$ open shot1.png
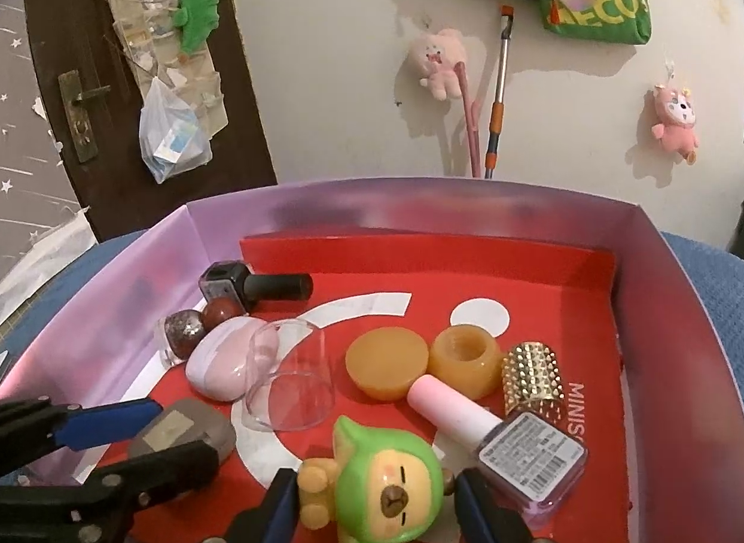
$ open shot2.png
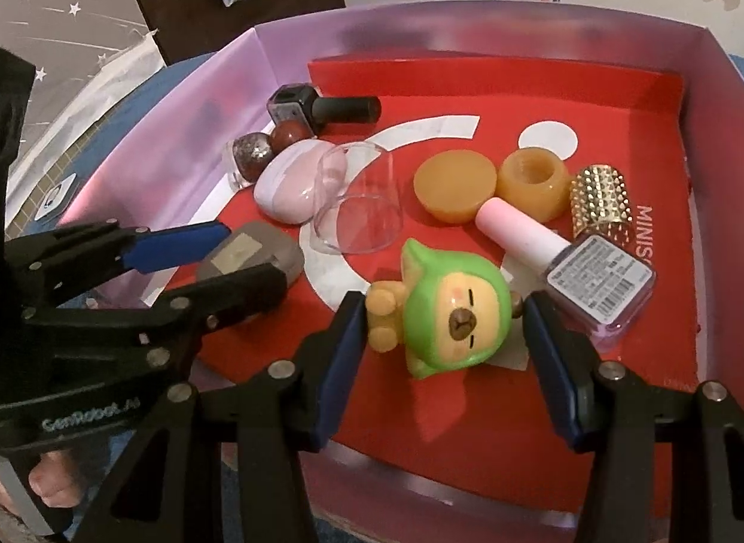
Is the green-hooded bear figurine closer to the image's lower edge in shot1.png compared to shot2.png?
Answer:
yes
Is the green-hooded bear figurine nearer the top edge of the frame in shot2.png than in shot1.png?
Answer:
yes
